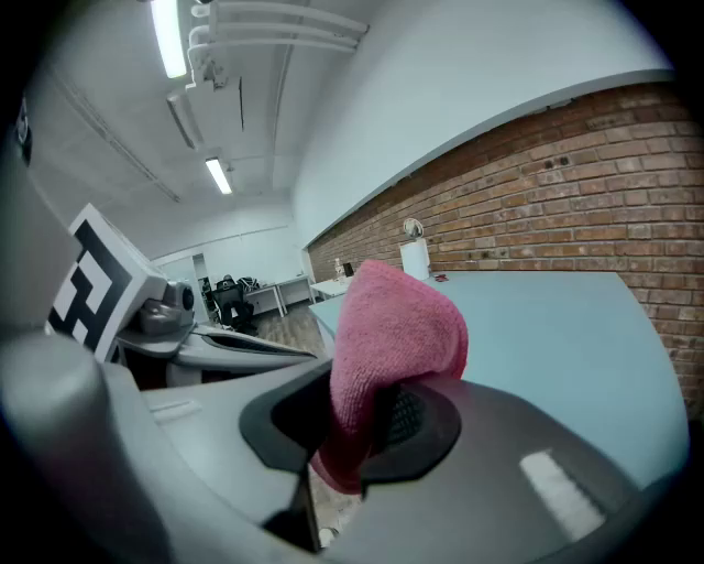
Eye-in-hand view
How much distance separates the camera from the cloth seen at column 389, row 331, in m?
0.084 meters
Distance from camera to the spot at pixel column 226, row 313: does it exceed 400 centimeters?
no
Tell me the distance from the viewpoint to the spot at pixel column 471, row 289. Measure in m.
0.554 meters
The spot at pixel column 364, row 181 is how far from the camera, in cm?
121.4 centimeters
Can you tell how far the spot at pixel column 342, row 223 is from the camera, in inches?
78.9 inches
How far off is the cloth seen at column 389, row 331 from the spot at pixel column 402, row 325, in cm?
0.7 centimeters
